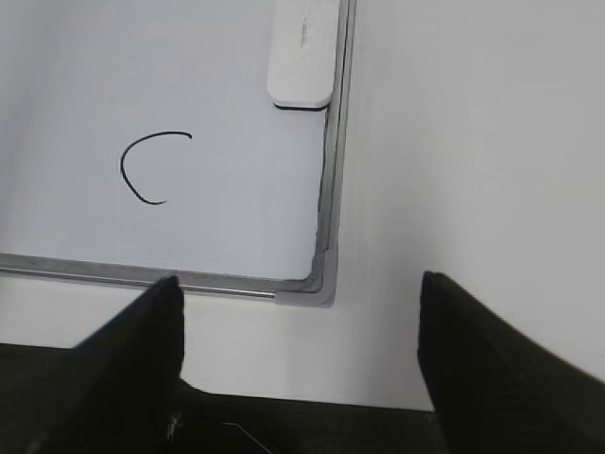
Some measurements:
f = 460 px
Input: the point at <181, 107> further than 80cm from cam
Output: No
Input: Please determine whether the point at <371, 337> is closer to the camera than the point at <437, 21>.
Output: Yes
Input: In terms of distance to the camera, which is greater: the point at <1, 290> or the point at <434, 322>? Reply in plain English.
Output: The point at <1, 290> is more distant.
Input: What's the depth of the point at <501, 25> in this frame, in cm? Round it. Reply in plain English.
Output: It's 47cm away.
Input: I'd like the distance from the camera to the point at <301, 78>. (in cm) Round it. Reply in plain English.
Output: The depth is 43cm.
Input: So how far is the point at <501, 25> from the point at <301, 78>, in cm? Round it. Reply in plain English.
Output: ~21cm
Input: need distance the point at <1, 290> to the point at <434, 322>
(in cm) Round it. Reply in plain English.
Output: Approximately 41cm.
